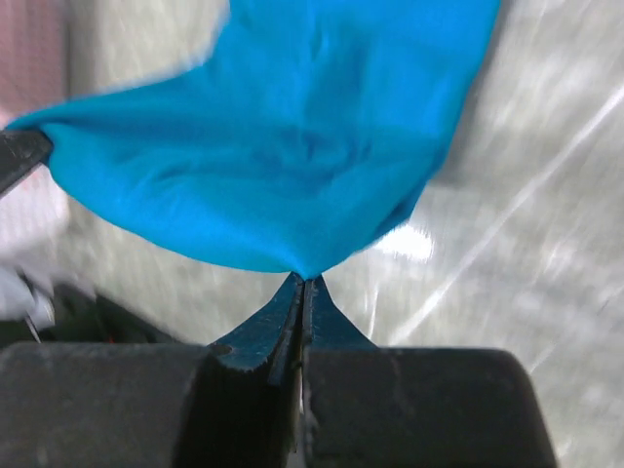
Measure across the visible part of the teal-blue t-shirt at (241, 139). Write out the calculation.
Actual size ≈ 23.6 cm
Endpoints: (50, 139), (451, 139)
Size in the image = 451 - 50 = 401 px
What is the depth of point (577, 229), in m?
0.229
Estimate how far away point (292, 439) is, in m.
0.077
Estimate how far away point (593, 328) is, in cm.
23.4
